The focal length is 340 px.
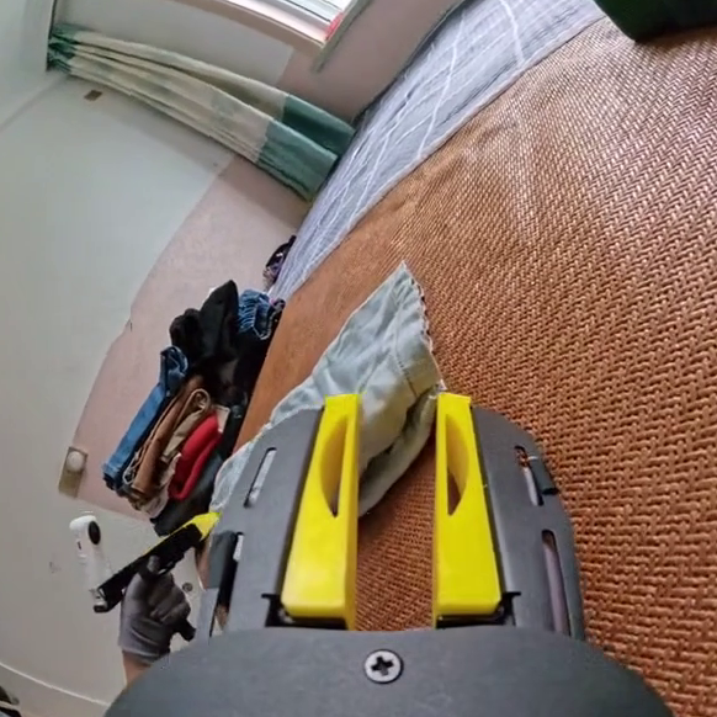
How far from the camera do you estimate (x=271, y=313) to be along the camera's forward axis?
1.015 m

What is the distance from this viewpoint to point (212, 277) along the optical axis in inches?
77.95

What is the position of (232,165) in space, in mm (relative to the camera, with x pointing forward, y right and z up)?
(2139, -886, 1316)

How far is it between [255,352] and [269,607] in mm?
965

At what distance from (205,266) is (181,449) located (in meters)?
1.448

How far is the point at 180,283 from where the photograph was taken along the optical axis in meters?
1.878

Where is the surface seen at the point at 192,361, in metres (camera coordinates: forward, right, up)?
(0.899, -0.452, 0.001)

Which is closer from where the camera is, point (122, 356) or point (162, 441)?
point (162, 441)

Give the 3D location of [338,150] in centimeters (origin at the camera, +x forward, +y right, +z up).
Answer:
(200.0, -16.2, 130.2)

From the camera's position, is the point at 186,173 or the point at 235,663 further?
the point at 186,173

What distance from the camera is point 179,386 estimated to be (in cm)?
86.8

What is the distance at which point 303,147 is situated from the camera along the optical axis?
195.3 centimetres

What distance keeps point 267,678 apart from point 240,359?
97.4 centimetres

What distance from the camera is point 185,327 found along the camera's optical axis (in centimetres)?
92.8

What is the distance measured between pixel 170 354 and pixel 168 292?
117.9 centimetres

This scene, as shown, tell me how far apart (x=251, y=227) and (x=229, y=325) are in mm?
1475

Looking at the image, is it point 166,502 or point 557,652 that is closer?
point 557,652

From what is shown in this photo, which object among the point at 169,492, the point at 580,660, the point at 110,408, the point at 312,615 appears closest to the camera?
the point at 580,660

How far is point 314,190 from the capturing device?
2235 mm

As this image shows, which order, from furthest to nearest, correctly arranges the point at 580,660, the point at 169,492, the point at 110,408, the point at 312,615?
the point at 110,408, the point at 169,492, the point at 312,615, the point at 580,660

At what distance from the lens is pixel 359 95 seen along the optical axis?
181.9 cm

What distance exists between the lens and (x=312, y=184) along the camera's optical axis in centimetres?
219.7
